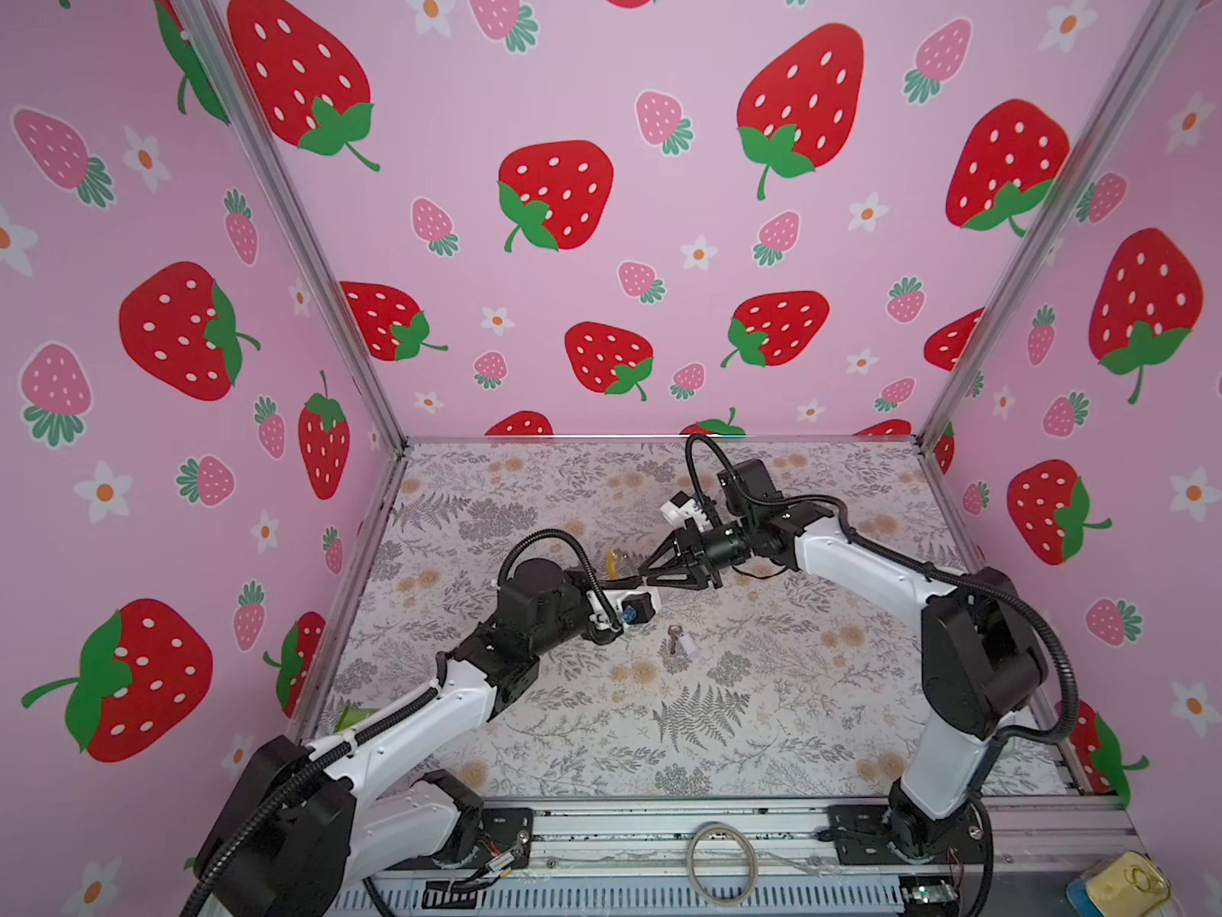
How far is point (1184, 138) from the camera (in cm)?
69.0
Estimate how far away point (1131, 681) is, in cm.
69.1
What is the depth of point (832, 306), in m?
1.043
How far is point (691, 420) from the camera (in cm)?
124.1
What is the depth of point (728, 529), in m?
0.763
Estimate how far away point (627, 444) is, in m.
1.244
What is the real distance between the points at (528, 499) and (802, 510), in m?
0.620
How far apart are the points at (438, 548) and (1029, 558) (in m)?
1.048
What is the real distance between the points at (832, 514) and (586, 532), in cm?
53.6
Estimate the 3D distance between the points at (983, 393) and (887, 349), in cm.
20.5
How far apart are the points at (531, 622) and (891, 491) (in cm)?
84.2
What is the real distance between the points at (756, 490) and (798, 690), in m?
0.369
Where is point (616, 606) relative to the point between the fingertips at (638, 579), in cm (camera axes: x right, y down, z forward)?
-2.8, 1.2, -13.2
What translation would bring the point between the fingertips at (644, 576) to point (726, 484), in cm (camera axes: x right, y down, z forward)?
11.1, -13.3, -5.1
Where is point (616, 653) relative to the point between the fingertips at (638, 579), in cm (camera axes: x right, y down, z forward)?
-3.6, 14.3, 12.6
